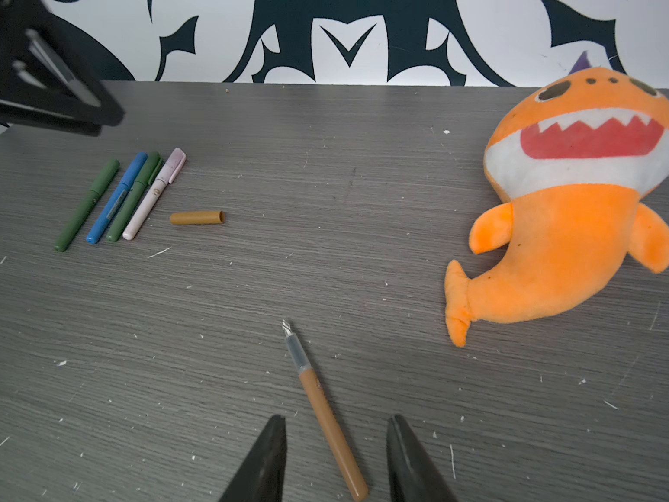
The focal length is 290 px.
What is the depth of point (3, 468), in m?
0.210
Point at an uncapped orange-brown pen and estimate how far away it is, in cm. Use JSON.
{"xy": [323, 413], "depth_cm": 19.7}
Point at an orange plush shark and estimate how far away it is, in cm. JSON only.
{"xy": [571, 215], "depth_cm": 19.7}
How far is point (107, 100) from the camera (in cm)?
23.1
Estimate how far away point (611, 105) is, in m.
0.200
